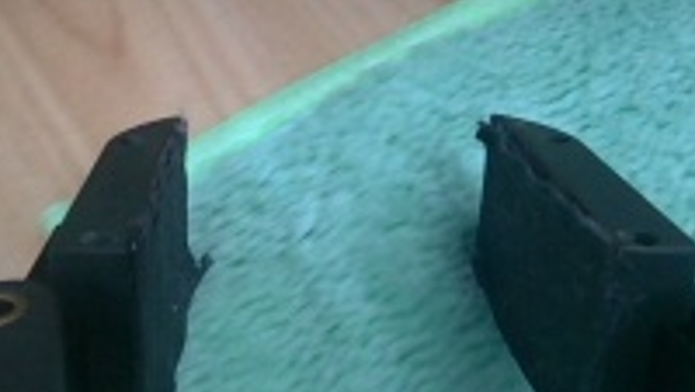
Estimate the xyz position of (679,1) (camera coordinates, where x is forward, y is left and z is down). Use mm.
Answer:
(140, -59, -35)

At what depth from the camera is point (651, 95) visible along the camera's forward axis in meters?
0.130

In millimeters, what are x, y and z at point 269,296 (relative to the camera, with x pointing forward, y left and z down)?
(109, 11, 14)

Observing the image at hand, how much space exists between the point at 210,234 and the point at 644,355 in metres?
0.063

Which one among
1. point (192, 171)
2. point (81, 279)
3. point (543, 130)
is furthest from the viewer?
point (192, 171)

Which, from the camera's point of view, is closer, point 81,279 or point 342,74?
point 81,279

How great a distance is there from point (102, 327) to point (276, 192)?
0.050 meters

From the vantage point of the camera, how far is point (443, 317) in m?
0.110

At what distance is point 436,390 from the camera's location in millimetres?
105

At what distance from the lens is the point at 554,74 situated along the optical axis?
5.14 inches

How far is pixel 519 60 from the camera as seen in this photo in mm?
131

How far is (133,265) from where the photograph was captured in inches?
2.69

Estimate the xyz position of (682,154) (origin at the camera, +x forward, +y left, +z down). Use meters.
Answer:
(0.125, -0.052, -0.007)

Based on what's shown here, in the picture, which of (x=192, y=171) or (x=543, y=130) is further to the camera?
(x=192, y=171)

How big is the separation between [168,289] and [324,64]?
6.0 cm

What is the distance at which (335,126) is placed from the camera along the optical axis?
123mm

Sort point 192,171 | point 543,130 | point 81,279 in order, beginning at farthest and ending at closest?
1. point 192,171
2. point 543,130
3. point 81,279

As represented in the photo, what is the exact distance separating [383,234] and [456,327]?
0.056 feet

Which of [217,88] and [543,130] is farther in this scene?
[217,88]

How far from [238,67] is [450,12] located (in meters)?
0.040

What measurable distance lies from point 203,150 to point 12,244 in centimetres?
3.3

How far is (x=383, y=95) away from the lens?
0.415 feet

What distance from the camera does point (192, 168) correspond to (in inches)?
4.65
